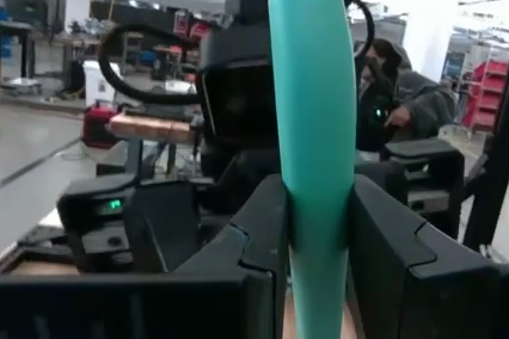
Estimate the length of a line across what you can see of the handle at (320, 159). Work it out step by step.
True span ~ 1.7 cm
Opposite edges: (281, 163), (353, 157)
Apparent span = sqrt((353 - 281)**2 + (163 - 157)**2) = 72 px
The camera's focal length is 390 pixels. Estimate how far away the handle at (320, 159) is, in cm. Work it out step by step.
Distance from the camera = focal length * true span / apparent span = 390 * 1.7 / 72 = 9.2 cm
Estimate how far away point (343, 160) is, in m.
0.09
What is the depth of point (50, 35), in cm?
473.8
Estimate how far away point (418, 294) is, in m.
0.06
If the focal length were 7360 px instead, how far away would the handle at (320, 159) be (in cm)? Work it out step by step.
Distance from the camera = focal length * true span / apparent span = 7360 * 1.7 / 72 = 173.8 cm
